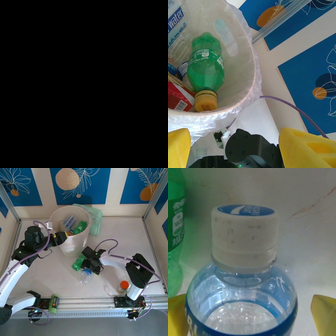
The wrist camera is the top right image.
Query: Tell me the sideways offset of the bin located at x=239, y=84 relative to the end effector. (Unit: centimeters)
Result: 0.9 cm right
